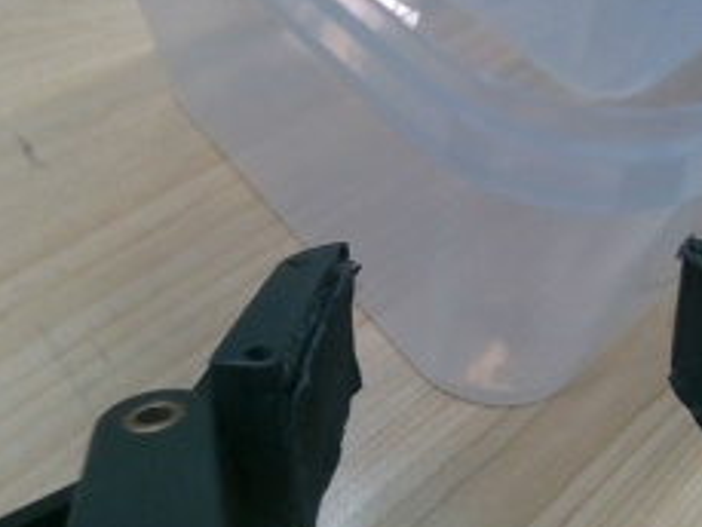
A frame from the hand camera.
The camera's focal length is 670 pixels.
How far away from the viewer does pixel [660, 513] sit?
Somewhere near 151mm.
Find the distance between pixel [593, 160] and the camera.
Pixel [593, 160] sits about 86mm away.
which one closer to camera, pixel [351, 470] or pixel [571, 320]?
Pixel [571, 320], by the look of it.
How far from the camera would you say pixel [176, 173] is?
I'd say 215mm.
Say the depth of pixel [295, 182].
Estimated at 176mm.
